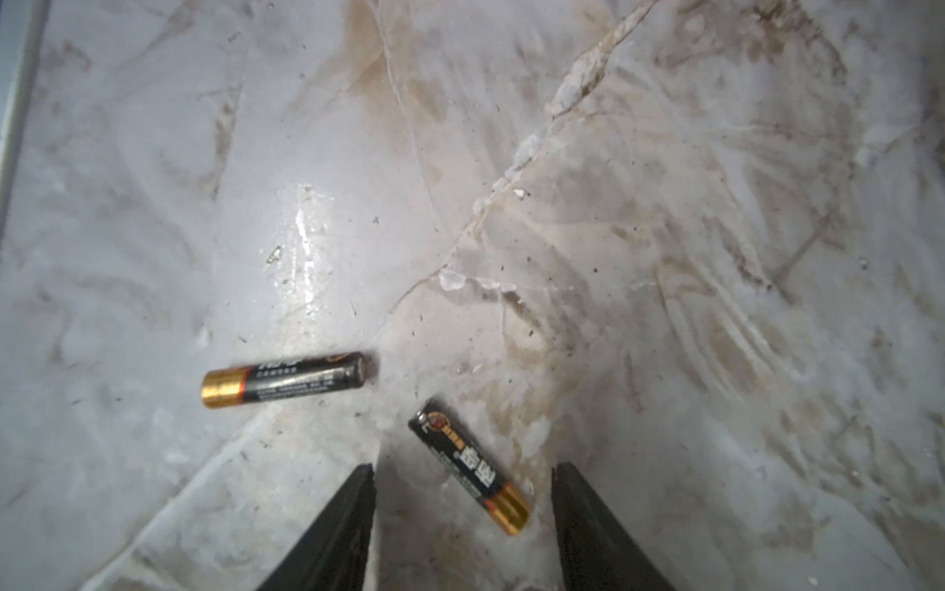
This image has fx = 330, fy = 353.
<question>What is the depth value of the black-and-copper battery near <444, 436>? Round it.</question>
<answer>about 10 centimetres</answer>
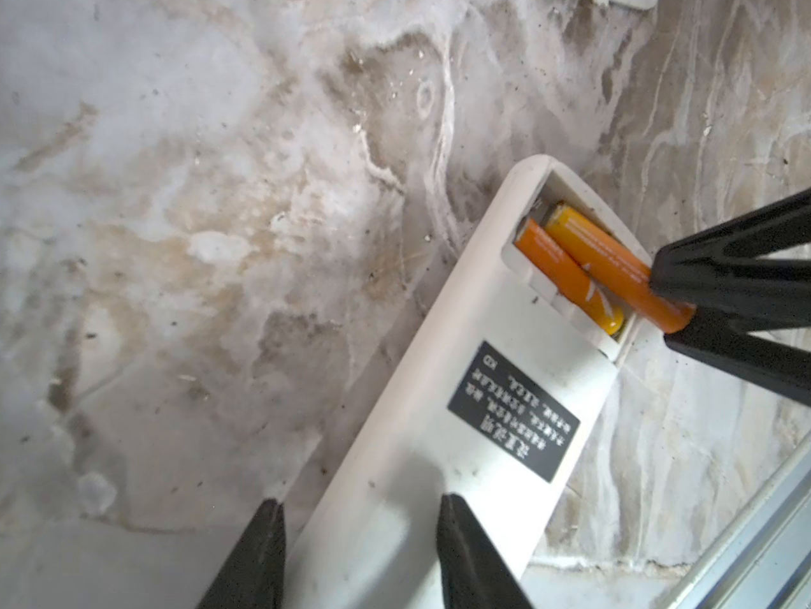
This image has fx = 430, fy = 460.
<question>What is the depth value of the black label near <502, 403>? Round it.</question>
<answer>about 10 centimetres</answer>
